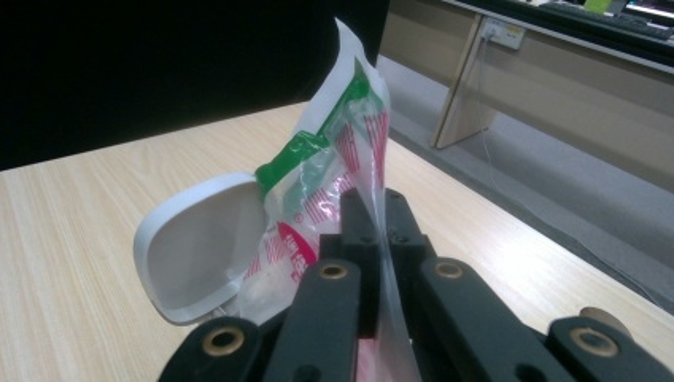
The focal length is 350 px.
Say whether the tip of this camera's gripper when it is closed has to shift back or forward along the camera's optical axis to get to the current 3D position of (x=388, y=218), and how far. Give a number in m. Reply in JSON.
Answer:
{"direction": "back", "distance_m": 0.020}

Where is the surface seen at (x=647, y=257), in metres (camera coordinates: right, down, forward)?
(1.367, 0.282, 1.499)

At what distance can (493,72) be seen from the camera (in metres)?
1.533

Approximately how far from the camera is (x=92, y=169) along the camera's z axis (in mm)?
417

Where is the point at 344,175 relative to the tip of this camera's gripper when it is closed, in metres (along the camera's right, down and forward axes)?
(-0.006, -0.014, 0.012)

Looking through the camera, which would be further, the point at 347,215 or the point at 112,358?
the point at 112,358

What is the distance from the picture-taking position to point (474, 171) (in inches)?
71.41

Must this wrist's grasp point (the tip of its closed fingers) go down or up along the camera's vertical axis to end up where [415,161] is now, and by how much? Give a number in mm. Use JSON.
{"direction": "up", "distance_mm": 57}

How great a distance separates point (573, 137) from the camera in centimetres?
143.0

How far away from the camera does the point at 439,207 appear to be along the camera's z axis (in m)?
0.465

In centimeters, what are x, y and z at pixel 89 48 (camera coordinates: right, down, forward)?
(-41.0, -24.0, 57.1)

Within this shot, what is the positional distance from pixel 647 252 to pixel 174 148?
1.949m

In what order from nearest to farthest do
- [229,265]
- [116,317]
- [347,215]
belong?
[347,215] → [229,265] → [116,317]

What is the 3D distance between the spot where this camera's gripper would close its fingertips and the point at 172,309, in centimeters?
11.8

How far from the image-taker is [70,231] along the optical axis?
0.342 meters

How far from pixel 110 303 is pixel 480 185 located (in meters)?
1.707

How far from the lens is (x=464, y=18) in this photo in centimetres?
149.7

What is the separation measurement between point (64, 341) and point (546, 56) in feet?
5.449

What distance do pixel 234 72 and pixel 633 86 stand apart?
1372mm

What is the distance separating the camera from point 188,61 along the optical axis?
71.4 cm

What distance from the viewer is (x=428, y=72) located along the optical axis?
173.6 centimetres

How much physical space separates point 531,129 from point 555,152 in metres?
0.251

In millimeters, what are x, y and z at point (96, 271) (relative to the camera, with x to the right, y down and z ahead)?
(-219, 72, 313)

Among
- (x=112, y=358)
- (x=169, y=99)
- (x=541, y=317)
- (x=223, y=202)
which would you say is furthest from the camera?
(x=169, y=99)

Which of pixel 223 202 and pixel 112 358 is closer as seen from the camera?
pixel 223 202

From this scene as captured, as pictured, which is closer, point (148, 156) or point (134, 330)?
point (134, 330)

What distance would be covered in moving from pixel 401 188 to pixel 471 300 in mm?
430
